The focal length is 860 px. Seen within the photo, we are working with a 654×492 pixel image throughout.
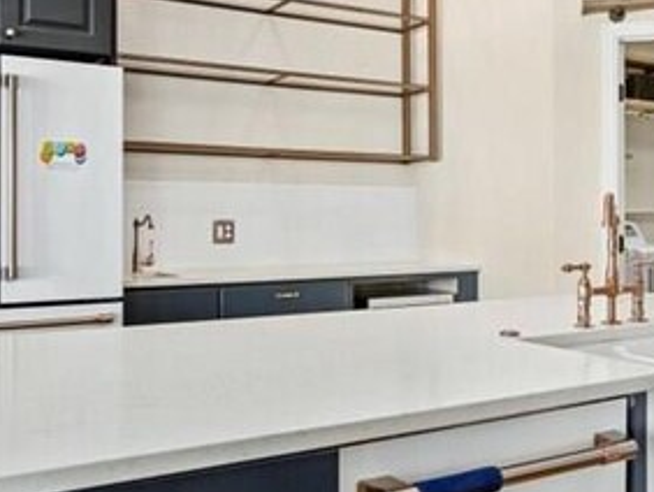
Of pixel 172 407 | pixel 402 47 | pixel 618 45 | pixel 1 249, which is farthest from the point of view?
pixel 402 47

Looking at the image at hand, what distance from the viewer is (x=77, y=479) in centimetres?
99

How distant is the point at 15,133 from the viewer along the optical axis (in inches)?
125

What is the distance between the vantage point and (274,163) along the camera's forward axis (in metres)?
4.52

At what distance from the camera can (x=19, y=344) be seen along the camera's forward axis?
6.25ft

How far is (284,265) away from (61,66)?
1.55 meters

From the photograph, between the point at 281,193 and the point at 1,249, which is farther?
the point at 281,193

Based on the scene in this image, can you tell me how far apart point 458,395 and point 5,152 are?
2.34 metres

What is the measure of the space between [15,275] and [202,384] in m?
1.97

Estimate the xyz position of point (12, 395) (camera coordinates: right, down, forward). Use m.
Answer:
(-0.50, 0.24, 1.38)

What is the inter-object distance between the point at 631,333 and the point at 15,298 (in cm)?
218

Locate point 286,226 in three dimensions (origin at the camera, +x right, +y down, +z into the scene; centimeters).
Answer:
(-21, -10, 454)

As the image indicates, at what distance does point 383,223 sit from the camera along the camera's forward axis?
16.0 ft

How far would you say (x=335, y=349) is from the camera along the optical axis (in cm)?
180

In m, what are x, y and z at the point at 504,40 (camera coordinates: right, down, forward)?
(0.90, -1.04, 4.31)

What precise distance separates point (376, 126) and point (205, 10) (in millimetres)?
1154

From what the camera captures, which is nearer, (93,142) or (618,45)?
(93,142)

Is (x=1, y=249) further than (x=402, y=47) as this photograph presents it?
No

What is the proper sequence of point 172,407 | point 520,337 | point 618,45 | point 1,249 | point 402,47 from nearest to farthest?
point 172,407 → point 520,337 → point 1,249 → point 618,45 → point 402,47

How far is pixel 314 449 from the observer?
45.5 inches

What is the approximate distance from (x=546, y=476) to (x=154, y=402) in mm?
618

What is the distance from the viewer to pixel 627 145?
165 inches

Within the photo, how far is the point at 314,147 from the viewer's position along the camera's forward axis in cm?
462
